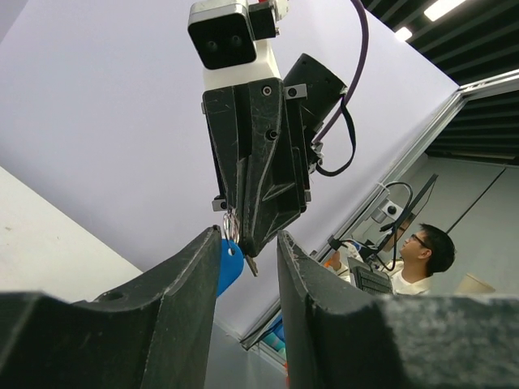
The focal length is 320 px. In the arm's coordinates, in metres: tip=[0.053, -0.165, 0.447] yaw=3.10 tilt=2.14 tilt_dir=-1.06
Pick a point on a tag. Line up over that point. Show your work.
Tag: at (231, 262)
Where the gripper would land: (230, 253)
Gap right in the picture ≈ 0.003 m
Gap up in the picture ≈ 0.000 m
Picture right, in the arm's axes = (cos(yaw), sin(yaw)) = (cos(3.10), sin(3.10)) = (-0.999, 0.042)
Picture up, in the arm's axes = (-sin(yaw), cos(yaw)) = (-0.042, -0.999)
Move = gap right × picture right + gap up × picture up = 0.003 × (-0.999, 0.042) + 0.000 × (-0.042, -0.999) = (-0.003, 0.000) m
Target = tip + move = (0.053, -0.165) + (-0.003, 0.000) = (0.050, -0.165) m
Distance to move = √((-0.003)² + 0.000²) = 0.003 m
Already lined up (within 0.02 m)? 0.003 < 0.02, so yes
